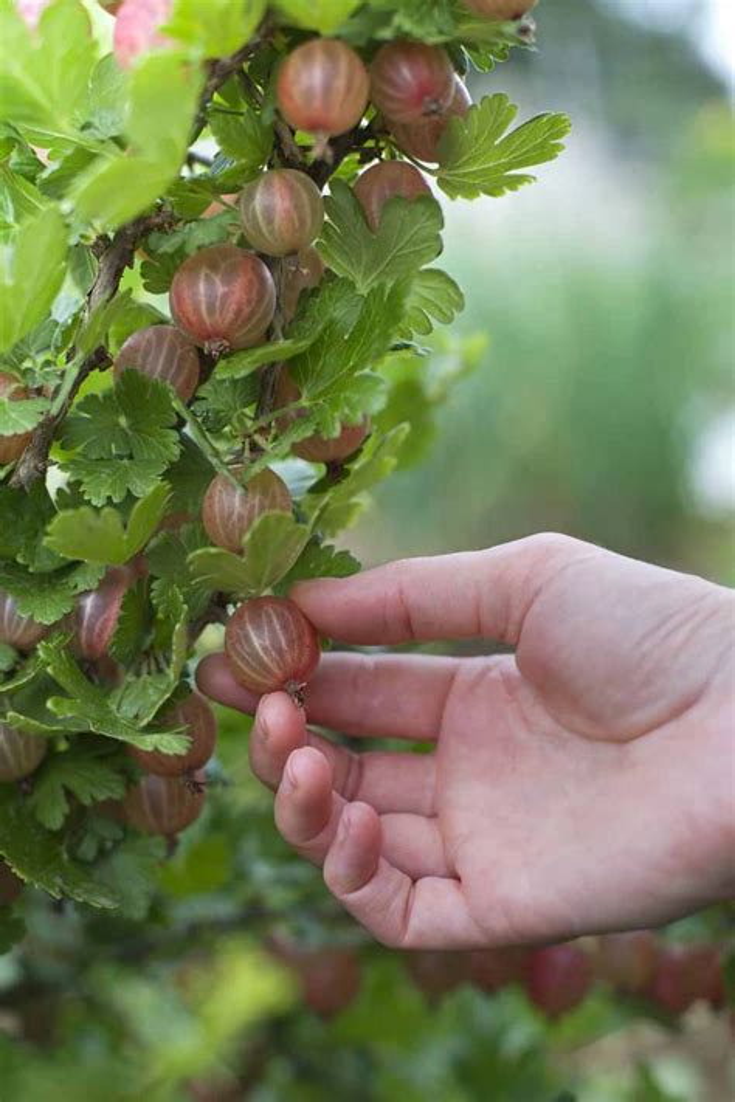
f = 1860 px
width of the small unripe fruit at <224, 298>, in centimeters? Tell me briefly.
The small unripe fruit at <224, 298> is roughly 2.2 centimeters across.
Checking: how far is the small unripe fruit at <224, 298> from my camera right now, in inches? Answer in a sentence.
The camera sees the small unripe fruit at <224, 298> at a depth of 15.6 inches.
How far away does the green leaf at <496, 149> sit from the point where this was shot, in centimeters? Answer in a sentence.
The green leaf at <496, 149> lies at roughly 40.8 centimeters from the camera.
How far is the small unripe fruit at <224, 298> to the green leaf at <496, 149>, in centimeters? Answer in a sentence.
The vector from the small unripe fruit at <224, 298> to the green leaf at <496, 149> has a length of 6.9 centimeters.
